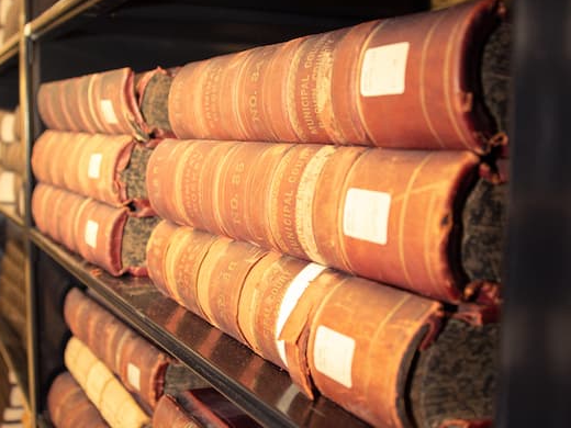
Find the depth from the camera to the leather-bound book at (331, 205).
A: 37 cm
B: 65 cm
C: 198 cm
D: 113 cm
D
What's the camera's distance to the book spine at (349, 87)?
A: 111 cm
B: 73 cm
A
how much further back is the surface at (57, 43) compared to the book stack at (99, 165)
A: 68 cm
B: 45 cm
B
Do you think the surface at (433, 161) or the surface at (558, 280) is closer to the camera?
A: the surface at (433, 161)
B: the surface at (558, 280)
B
